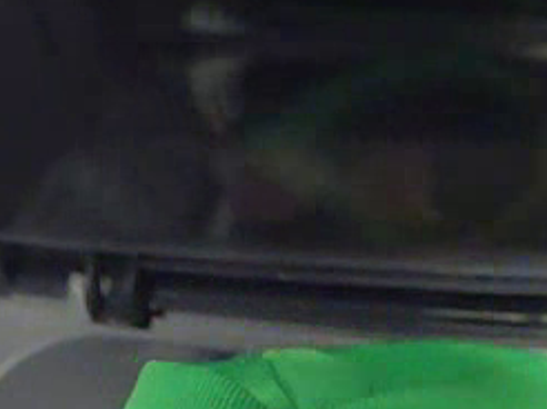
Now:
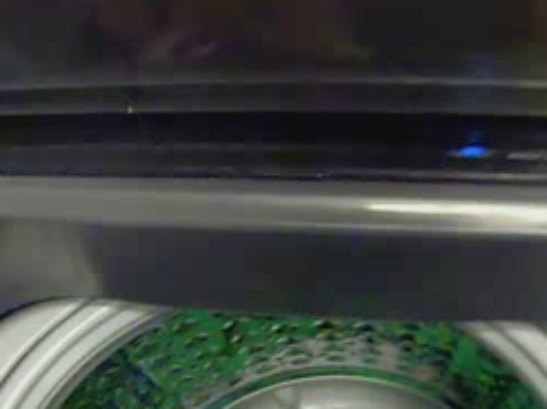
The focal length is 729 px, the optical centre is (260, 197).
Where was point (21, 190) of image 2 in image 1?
[186, 323]
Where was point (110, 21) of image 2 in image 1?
[275, 208]
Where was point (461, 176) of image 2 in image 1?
[509, 331]
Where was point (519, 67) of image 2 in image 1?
out of view
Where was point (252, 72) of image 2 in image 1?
[373, 248]
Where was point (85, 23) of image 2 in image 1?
[257, 208]
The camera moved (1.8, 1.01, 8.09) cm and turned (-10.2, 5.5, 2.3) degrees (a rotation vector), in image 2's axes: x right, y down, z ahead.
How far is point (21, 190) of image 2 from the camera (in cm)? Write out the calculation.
Same point in image 1: (186, 323)
Lens distortion: too large to triangulate
Depth ~ 21.6 cm
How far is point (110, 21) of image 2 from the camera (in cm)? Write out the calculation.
Same point in image 1: (275, 208)
Lens distortion: too large to triangulate
Depth ~ 17.9 cm
